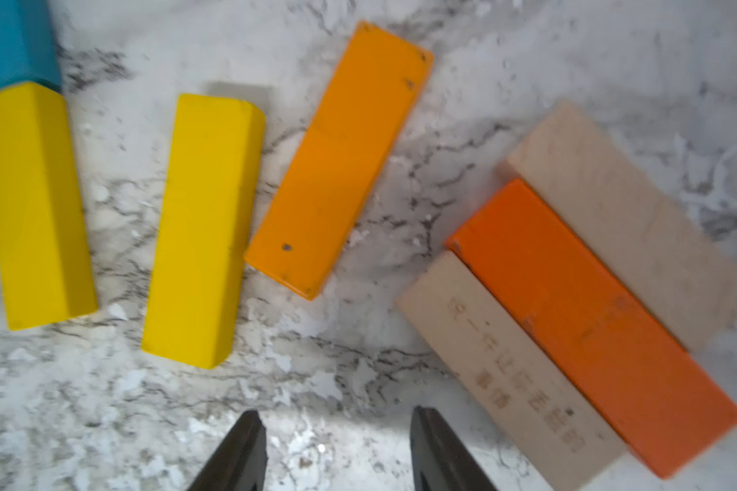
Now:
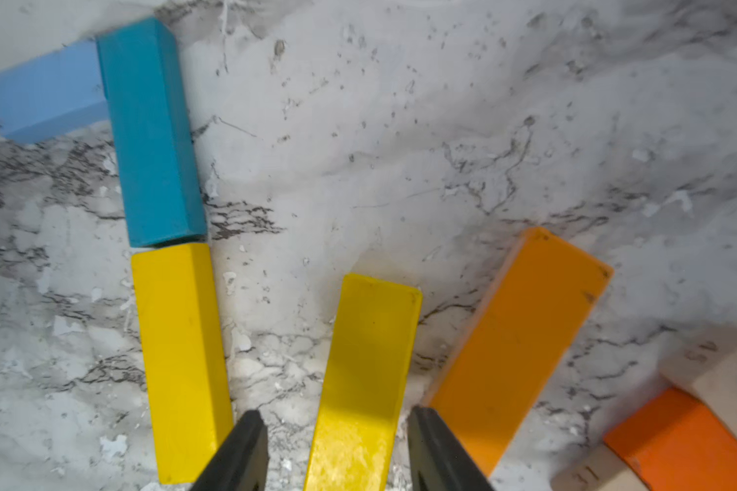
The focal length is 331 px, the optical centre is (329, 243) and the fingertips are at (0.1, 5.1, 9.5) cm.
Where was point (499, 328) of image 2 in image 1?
[327, 126]
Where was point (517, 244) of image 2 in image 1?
[347, 44]
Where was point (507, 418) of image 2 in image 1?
[337, 216]
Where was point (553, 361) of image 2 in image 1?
[380, 153]
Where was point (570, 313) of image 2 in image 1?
[395, 103]
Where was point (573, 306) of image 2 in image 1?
[396, 96]
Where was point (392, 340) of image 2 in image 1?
[225, 151]
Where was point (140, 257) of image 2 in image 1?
out of view
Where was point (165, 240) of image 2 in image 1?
[6, 83]
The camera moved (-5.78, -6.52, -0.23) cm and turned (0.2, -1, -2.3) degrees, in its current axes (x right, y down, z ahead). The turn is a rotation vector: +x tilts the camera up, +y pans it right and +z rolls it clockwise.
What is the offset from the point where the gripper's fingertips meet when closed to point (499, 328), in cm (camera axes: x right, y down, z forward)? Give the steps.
Same point in image 1: (327, 126)
Lens distortion: small
Corrected for the turn = (327, 126) rotated by (-0.2, 1, 2.3) degrees = (337, 127)
Disparity in y = 127 - 328 = -201 px
Pixels from centre = 127 - 243 = -116 px
Depth = (focal length * move down - pixels from centre * move ahead) / disparity = (331 * (-6.52) - (-116) * (-0.23)) / (-201) = (-2158.12 - 26.68) / (-201) = -2184.8 / (-201) = 10.9 cm
Right of the camera ≈ 5.6 cm
Down from the camera ≈ 2.6 cm
From the fingertips = (right, down, depth) - fingertips = (5.6, 2.6, 10.9) - (0.1, 5.1, 9.5) = (5.5, -2.5, 1.4) cm
Between the fingers? no
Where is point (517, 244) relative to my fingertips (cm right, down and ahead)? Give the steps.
Same point in image 1: (347, 44)
Lens distortion: small
Corrected for the turn = (347, 44) rotated by (-0.2, 1, 2.3) degrees = (361, 46)
Disparity in y = 46 - 244 = -198 px
Pixels from centre = 46 - 243 = -197 px
Depth = (focal length * move down - pixels from centre * move ahead) / disparity = (331 * (-6.52) - (-197) * (-0.23)) / (-198) = (-2158.12 - 45.31) / (-198) = -2203.43 / (-198) = 11.1 cm
Right of the camera = (x - centre x) * depth / focal length = (517 - 329) * 11.1 / 331 = 6.3 cm
Down from the camera = (y - centre y) * depth / focal length = (244 - 243) * 11.1 / 331 = 0.0 cm
From the fingertips = (right, down, depth) - fingertips = (6.3, 0.0, 11.1) - (0.1, 5.1, 9.5) = (6.2, -5.1, 1.6) cm
Between the fingers? no
